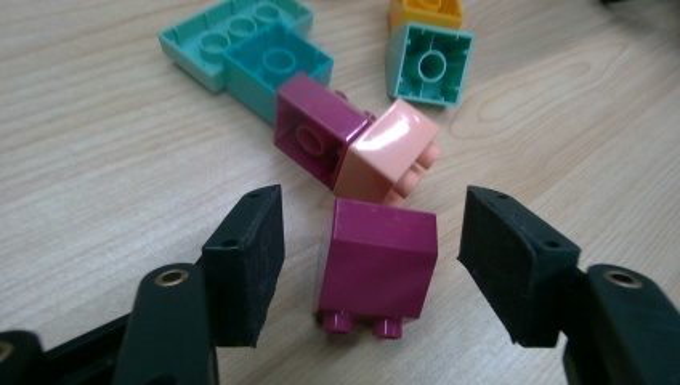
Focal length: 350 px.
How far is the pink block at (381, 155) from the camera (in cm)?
11.8
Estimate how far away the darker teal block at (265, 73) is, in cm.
14.6
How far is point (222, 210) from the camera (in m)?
0.127
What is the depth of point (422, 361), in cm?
11.6
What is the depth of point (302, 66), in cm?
14.7
